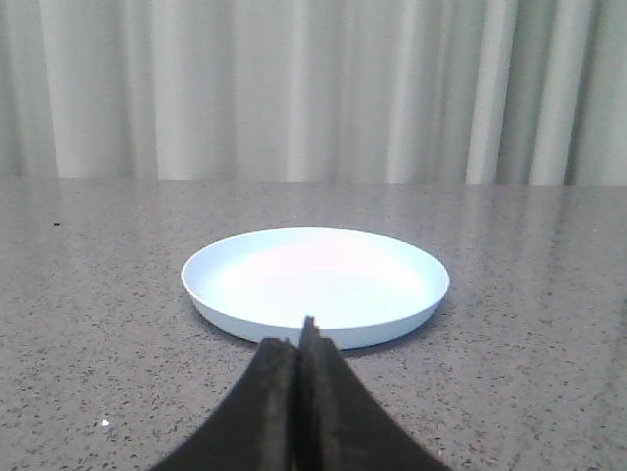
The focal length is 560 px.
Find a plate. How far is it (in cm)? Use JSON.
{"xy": [368, 287], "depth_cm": 41.8}
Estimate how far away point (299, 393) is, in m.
0.108
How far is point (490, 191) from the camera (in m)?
0.716
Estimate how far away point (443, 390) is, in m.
0.292
